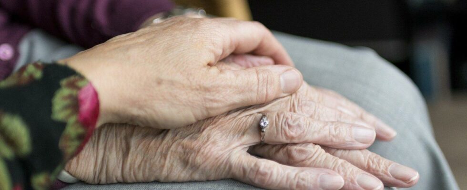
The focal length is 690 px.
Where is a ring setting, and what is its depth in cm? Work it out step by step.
Pixel: (263, 127)
Edge pixels: (261, 144), (264, 113)
Size in the image = sqrt((264 - 261)**2 + (144 - 113)**2) = 31 px
Real size ~ 1.7 cm
Depth = focal length * real size / size in the image = 690 * 1.7 / 31 = 37.8 cm
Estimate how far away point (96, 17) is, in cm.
47.4
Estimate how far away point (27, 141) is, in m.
0.316
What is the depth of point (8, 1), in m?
0.476
